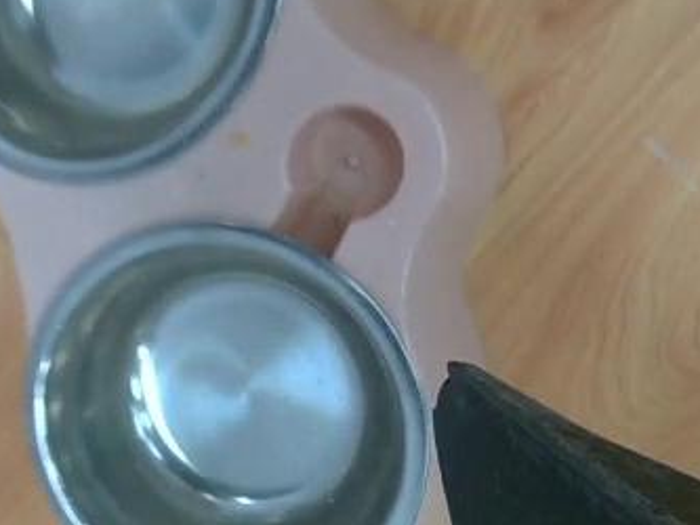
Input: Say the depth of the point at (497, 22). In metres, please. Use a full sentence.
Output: The distance between the lens and the point at (497, 22) is 0.303 m.
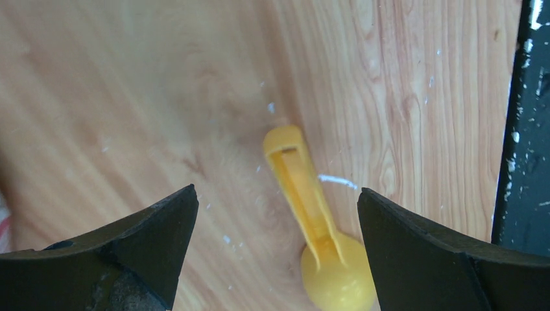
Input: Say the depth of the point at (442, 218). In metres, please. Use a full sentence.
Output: The distance between the lens and the point at (442, 218) is 0.218 m.
